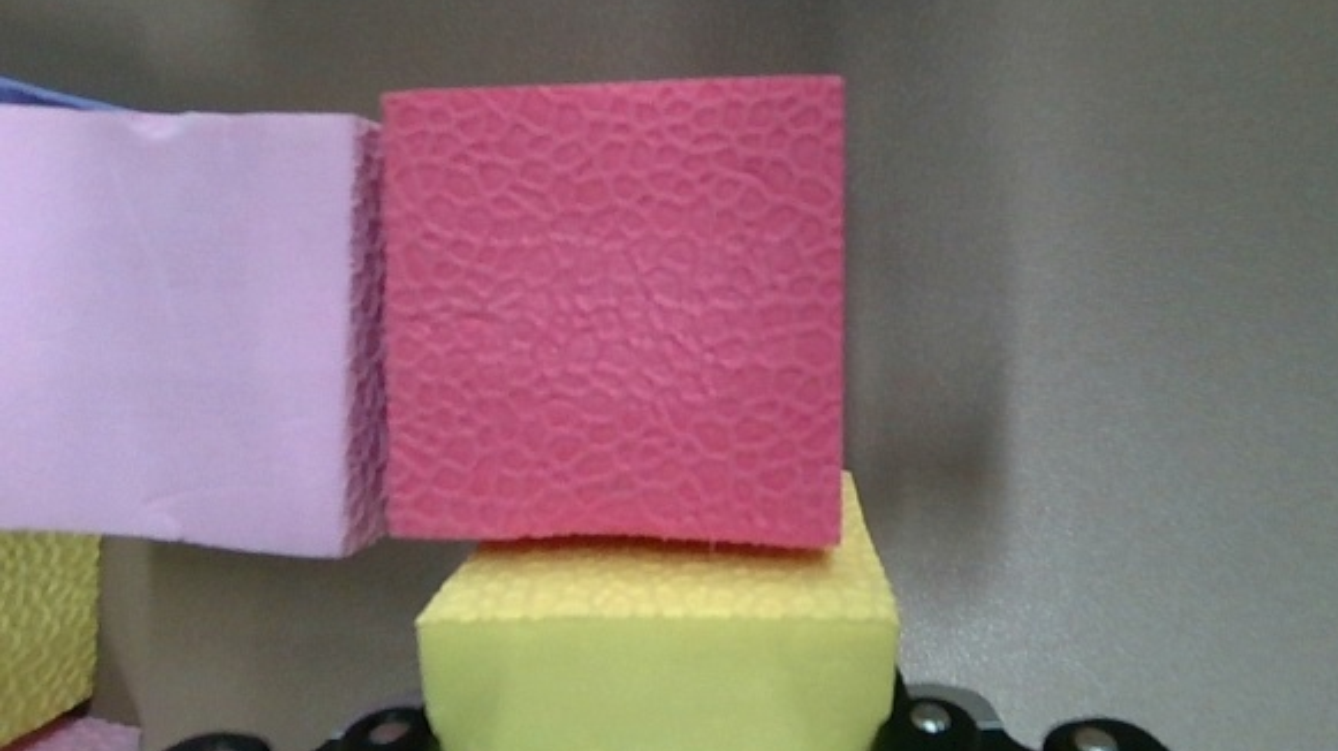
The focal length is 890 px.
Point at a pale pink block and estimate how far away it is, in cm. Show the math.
Position in the image: (180, 325)
Opposite edges: (192, 114), (192, 542)
Apparent size = 542 - 114 = 428 px
Real size: about 5.3 cm
Depth = focal length * real size / apparent size = 890 * 5.3 / 428 = 11.0 cm
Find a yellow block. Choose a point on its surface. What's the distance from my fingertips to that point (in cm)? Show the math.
Where the fingertips would meet: at (683, 632), depth: about 16.4 cm
Yellow block: at (657, 694), depth: about 10.3 cm
Ahead = object depth - fingertip depth = 10.3 - 16.4 = -6.1 cm
Right of the fingertips: about 0.1 cm
Down from the fingertips: about -1.5 cm
Straight-line distance = sqrt(ahead^2 + right^2 + down^2) = sqrt((-6.1)^2 + 0.1^2 + (-1.5)^2) = 6.3 cm
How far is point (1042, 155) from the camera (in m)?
0.16
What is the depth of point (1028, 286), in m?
0.17
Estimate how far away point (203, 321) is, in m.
0.11
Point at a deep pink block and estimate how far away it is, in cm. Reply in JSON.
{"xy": [613, 312], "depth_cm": 10.8}
